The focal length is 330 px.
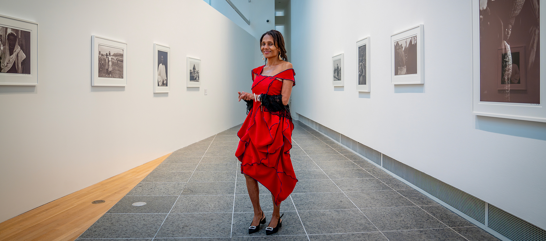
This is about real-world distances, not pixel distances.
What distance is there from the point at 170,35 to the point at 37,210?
4667mm

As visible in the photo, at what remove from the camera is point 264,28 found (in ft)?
53.1

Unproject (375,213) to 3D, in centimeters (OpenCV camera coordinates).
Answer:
(109, 99, 352)

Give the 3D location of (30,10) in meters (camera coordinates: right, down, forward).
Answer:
(-2.76, -1.25, 3.75)

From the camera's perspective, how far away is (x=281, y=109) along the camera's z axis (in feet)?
9.75

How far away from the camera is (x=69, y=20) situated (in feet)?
14.3

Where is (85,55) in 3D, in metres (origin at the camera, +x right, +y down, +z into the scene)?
(-2.64, -0.92, 4.67)

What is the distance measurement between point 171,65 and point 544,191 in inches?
269

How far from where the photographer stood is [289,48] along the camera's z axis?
19.0 metres

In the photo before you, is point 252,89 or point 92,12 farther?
point 92,12

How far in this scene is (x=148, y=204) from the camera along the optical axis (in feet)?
12.7

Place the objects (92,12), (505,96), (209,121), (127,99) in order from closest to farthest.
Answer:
1. (505,96)
2. (92,12)
3. (127,99)
4. (209,121)

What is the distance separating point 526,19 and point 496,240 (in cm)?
182

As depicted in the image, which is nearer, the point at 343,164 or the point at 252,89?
the point at 252,89

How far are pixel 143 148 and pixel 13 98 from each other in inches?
111

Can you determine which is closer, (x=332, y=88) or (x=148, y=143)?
(x=148, y=143)

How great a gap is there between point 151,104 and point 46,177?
109 inches

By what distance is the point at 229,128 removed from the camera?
1191 centimetres

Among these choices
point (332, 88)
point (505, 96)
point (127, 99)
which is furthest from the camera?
point (332, 88)

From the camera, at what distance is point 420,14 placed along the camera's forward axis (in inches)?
159

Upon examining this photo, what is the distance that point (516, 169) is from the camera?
259cm

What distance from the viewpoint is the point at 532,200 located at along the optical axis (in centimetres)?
245

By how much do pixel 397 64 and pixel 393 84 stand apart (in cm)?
31
